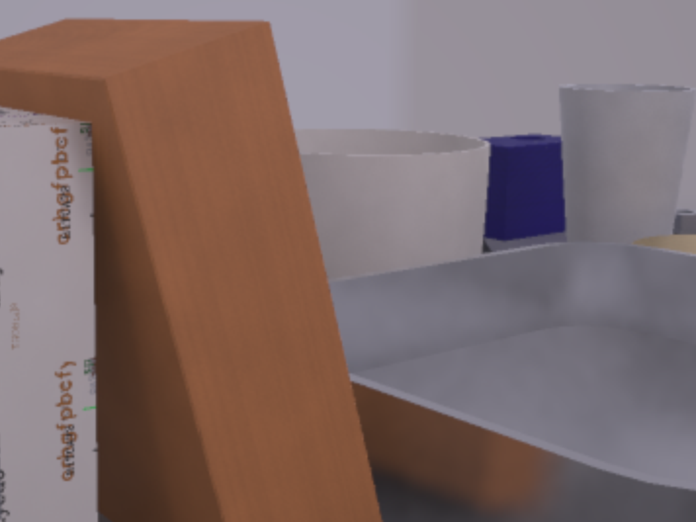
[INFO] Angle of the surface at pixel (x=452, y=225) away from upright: 2 degrees
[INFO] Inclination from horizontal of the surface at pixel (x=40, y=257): 90 degrees
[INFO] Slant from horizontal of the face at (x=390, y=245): 87 degrees
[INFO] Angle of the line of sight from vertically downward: 79 degrees
